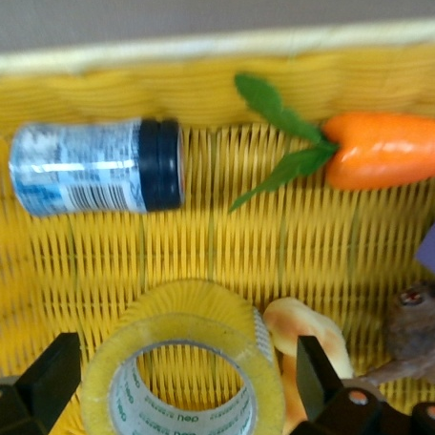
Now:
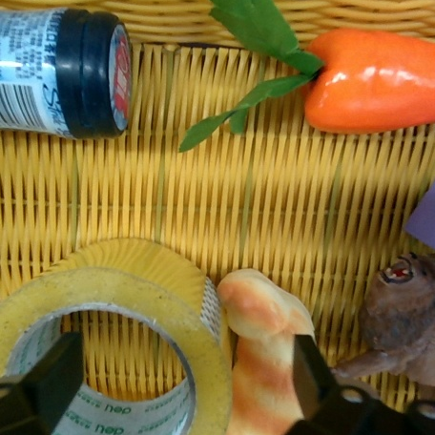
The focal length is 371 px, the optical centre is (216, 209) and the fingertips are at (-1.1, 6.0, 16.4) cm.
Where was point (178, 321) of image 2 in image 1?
[240, 349]
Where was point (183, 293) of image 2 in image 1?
[241, 326]
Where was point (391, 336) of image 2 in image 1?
[410, 348]
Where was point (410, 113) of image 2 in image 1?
[412, 173]
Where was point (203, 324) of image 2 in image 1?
[259, 351]
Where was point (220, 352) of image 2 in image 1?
[274, 371]
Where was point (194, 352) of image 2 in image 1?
[253, 373]
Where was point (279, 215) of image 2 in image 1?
[310, 251]
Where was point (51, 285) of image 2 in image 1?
[140, 328]
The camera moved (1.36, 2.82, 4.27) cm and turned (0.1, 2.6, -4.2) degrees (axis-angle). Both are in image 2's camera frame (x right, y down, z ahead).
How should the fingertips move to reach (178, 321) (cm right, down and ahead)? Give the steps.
Match in image 1: (240, 349)
Lens distortion: small
Without the rotation = (240, 349) rotated by (-0.1, -2.6, 4.2) degrees = (213, 350)
Parallax in x = 213 − 178 = 35 px
Pixels from centre = 213 − 216 = -3 px
Depth = (focal length × move right − pixels from centre × move ahead) ÷ parallax = (371 × 1.36 − (-3) × 4.27) ÷ 35 = (504.56 − (-12.81)) ÷ 35 = 517.37 ÷ 35 = 14.8 cm
Right of the camera = (x − centre x) × depth ÷ focal length = (178 − 216) × 14.8 ÷ 371 = -1.5 cm
Down from the camera = (y − centre y) × depth ÷ focal length = (321 − 209) × 14.8 ÷ 371 = 4.5 cm
From the fingertips = (right, down, depth) − fingertips = (-1.5, 4.5, 14.8) − (-1.1, 6.0, 16.4) = (-0.4, -1.5, -1.6) cm
If I closed now, would that point be between the fingertips? maybe
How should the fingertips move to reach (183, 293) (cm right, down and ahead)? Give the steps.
Match in image 1: (241, 326)
Lens distortion: small
Without the rotation = (241, 326) rotated by (-0.1, -2.6, 4.2) degrees = (216, 327)
Parallax in y = 327 − 293 = 34 px
Pixels from centre = 327 − 209 = 118 px
Depth = (focal length × move down − pixels from centre × move ahead) ÷ parallax = (371 × 2.82 − 118 × 4.27) ÷ 34 = (1046.22 − 503.86) ÷ 34 = 542.36 ÷ 34 = 16.0 cm
Right of the camera = (x − centre x) × depth ÷ focal length = (183 − 216) × 16.0 ÷ 371 = -1.4 cm
Down from the camera = (y − centre y) × depth ÷ focal length = (293 − 209) × 16.0 ÷ 371 = 3.6 cm
From the fingertips = (right, down, depth) − fingertips = (-1.4, 3.6, 16.0) − (-1.1, 6.0, 16.4) = (-0.3, -2.4, -0.4) cm
If I closed now, would that point be between the fingertips? no
